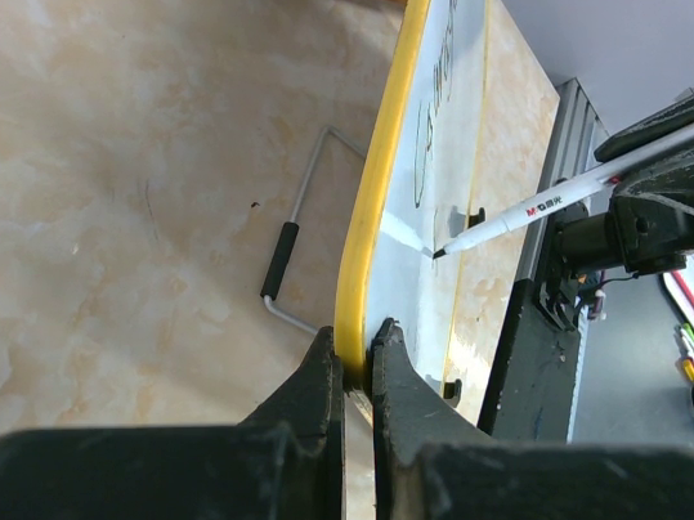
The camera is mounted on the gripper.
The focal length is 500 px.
**Question:** how far the surface at 354,95 from the black grip at pixel 280,263
(Unit: centimetres) No need to be exact. Just the number.
**Answer:** 16

**Question:** i need the depth for the surface at 609,95
(Unit: centimetres) No need to be exact. Just the number.
**Answer:** 73

**Question:** Not the pixel distance, the real one: how far is the surface at 625,107 from the surface at 609,95 (centimetres)? No need to be exact. Just the number.
**Answer:** 3

**Question:** Need to know if the black grip at pixel 280,263 is further from the camera than the surface at 354,95. Reply YES or NO.
**Answer:** NO

**Question:** Estimate the camera's range to the surface at 90,285. (Unit: centimetres) No need to be exact. Just the number.
**Answer:** 23

**Question:** Between the surface at 219,391 and the surface at 576,214, which is nearer the lens?
**Answer:** surface at 219,391

**Question:** Give the depth of the surface at 625,107 relative to the camera. (Unit: centimetres) No need to be exact. Just the number.
**Answer:** 74

